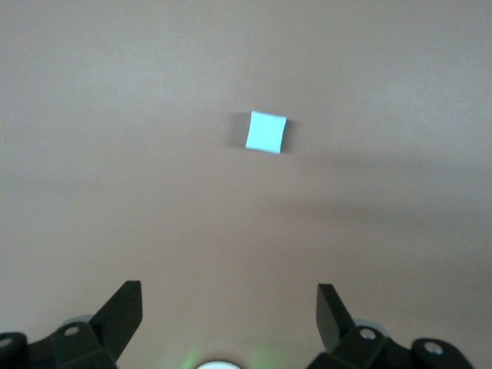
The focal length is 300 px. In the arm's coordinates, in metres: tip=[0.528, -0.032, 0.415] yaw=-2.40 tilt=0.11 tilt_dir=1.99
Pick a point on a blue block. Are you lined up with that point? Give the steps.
Blue block: at (267, 127)
Spot straight below the gripper: (251, 177)
Error right in the picture ≈ 0.030 m
Error up in the picture ≈ 0.095 m
Picture right, in the arm's axes = (cos(yaw), sin(yaw)) = (cos(-2.40), sin(-2.40)) = (-0.737, -0.675)
Picture up, in the arm's axes = (-sin(yaw), cos(yaw)) = (0.675, -0.737)
Move = error right · picture right + error up · picture up = 0.030 · (-0.737, -0.675) + 0.095 · (0.675, -0.737) = (0.042, -0.090) m
Target = tip + move = (0.528, -0.032) + (0.042, -0.090) = (0.570, -0.122) m
Length of the move = √(0.042² + (-0.090)²) = 0.099 m
Lined up (within 0.02 m)? 0.099 ≥ 0.02, so no
